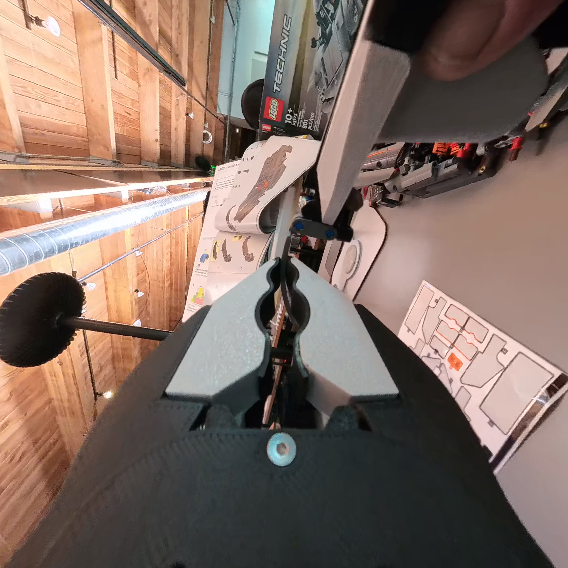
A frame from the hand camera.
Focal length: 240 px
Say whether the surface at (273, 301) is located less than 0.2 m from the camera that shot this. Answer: yes
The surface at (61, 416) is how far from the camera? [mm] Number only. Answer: 3267
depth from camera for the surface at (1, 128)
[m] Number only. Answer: 1.894
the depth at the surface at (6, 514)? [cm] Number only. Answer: 277.1
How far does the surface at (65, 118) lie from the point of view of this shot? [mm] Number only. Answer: 2646
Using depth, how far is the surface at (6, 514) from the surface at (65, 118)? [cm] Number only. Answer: 459.5
